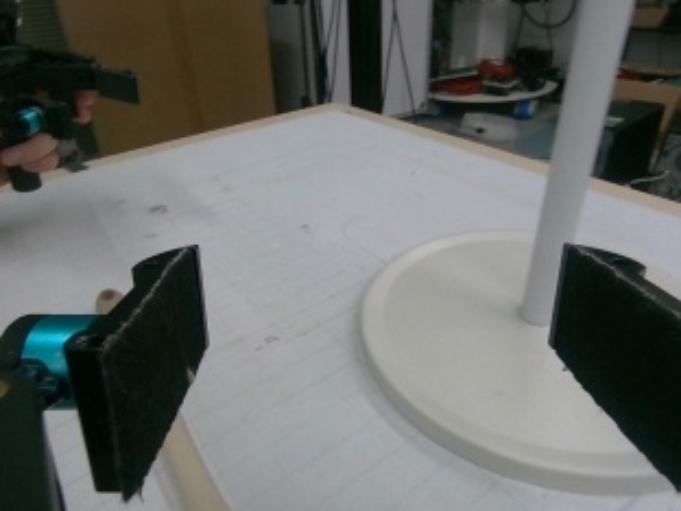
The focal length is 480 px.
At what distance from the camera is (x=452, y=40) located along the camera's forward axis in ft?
10.451

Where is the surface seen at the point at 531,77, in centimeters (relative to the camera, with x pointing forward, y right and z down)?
(311.2, 124.4, -116.3)

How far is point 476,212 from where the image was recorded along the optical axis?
42.3 cm

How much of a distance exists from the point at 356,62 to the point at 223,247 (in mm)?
1309

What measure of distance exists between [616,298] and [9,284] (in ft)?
1.344

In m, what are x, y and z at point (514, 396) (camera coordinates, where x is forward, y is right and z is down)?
(0.232, 0.084, 0.069)

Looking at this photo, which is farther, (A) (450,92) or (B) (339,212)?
(A) (450,92)

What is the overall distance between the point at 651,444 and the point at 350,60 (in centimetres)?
161.8

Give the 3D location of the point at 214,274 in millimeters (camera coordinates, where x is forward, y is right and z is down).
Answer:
(359, -96, 14)

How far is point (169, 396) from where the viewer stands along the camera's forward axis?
0.273 ft

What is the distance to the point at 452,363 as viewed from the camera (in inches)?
9.97

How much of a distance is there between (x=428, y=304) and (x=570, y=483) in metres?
0.124

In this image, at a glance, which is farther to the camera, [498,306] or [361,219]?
[361,219]

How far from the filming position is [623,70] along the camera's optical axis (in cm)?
271.9

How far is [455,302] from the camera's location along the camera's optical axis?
298mm

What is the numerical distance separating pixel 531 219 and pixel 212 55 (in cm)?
180.5

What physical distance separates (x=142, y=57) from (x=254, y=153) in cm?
147.8

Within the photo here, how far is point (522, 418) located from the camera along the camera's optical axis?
22.2cm

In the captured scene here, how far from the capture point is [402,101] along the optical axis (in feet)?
8.701

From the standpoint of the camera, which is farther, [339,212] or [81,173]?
[81,173]

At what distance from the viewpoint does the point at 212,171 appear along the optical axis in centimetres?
54.5

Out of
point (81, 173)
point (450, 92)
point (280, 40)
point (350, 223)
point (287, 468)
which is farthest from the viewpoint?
point (450, 92)

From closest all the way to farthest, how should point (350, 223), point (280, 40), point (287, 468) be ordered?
1. point (287, 468)
2. point (350, 223)
3. point (280, 40)
